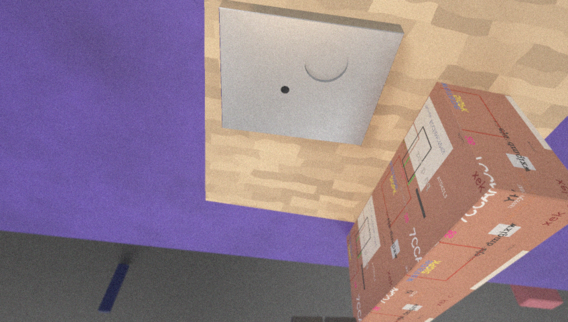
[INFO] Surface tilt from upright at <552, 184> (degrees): 0 deg
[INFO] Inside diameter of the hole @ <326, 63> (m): 0.029 metres
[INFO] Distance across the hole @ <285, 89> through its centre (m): 0.006 metres
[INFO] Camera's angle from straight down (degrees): 45 deg
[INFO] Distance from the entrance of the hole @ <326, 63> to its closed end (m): 0.003 metres
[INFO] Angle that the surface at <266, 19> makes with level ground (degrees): 0 deg
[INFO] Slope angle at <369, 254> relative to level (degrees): 90 deg
